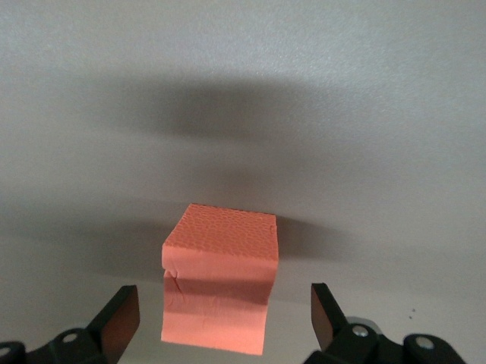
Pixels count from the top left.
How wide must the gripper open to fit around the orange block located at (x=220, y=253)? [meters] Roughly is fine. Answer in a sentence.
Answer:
To fit around the orange block located at (x=220, y=253), the fingers should spread 0.05 m.
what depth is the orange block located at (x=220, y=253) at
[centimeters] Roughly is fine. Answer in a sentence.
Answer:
The estimated depth of the orange block located at (x=220, y=253) from the camera is 14 cm.
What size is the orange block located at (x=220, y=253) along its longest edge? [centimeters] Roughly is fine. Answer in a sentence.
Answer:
The overall length of the orange block located at (x=220, y=253) works out to 8 cm.
